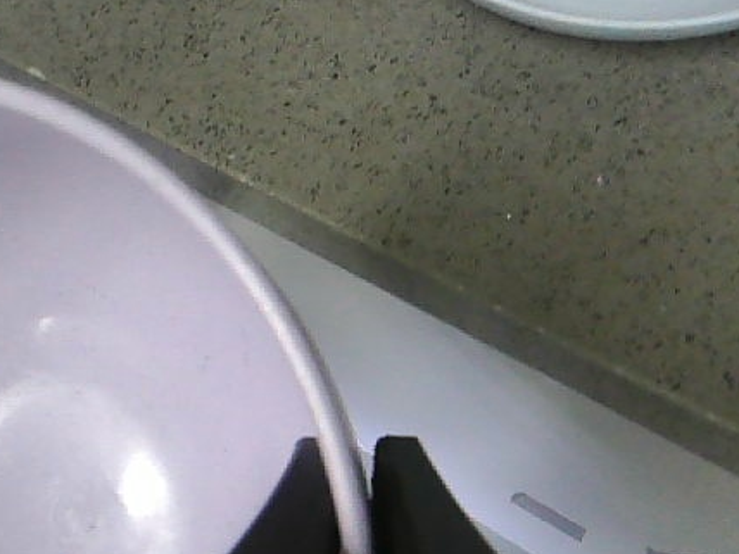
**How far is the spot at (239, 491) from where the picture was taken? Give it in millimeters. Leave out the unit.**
139

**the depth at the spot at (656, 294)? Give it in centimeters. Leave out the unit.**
26.3

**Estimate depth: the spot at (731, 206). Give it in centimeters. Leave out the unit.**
27.2

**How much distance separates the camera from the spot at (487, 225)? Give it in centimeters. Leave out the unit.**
28.4

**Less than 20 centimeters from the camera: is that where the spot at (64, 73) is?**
Nope.

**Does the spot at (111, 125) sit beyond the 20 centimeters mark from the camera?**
Yep.

